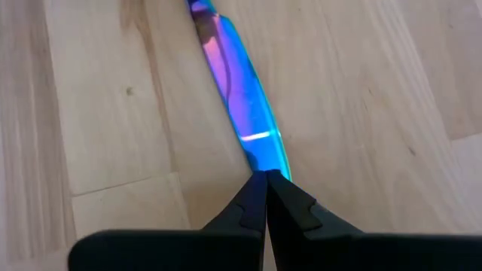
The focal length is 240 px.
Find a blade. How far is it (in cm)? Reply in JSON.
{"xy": [239, 87], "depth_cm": 11.2}
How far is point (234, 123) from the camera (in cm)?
11.0
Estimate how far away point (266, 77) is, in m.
0.12
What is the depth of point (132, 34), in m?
0.12
